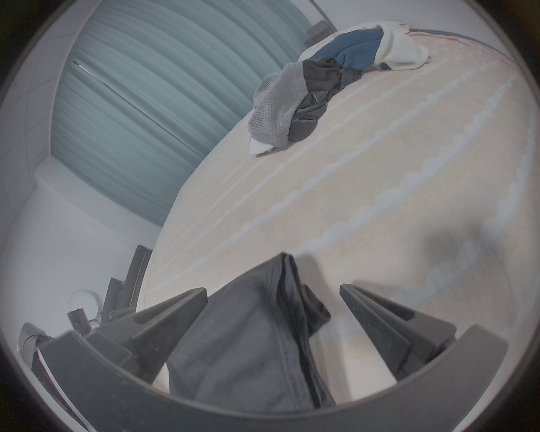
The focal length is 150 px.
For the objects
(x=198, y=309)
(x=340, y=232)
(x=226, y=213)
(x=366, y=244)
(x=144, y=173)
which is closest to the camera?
(x=198, y=309)

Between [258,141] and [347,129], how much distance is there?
0.570 feet

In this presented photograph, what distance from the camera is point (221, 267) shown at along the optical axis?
22.0 cm

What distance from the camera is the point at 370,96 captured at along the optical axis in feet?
0.582

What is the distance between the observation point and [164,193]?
174.4 centimetres

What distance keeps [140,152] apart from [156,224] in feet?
4.383

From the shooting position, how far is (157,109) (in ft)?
3.272

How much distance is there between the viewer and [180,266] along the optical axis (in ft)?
1.141

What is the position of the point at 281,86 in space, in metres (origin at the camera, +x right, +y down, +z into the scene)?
(0.020, -0.240, 0.214)

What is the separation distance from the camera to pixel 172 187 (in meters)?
1.695

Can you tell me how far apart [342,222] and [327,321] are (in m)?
0.087

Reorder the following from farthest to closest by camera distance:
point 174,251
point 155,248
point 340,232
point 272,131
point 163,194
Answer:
1. point 163,194
2. point 155,248
3. point 174,251
4. point 272,131
5. point 340,232

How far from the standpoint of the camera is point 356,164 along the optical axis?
14.6 cm

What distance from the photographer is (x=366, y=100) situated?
18.0cm

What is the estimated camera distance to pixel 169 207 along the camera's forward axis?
6.333 feet

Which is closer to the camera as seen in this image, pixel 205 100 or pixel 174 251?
pixel 174 251

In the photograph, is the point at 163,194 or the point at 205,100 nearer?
the point at 205,100

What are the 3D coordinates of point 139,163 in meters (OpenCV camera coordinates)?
(-1.607, -0.652, 1.355)

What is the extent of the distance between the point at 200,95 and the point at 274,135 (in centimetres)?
139.6

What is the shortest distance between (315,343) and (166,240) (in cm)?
80.9

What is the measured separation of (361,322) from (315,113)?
318 mm

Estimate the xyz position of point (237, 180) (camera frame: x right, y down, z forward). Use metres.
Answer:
(-0.080, -0.089, 0.348)
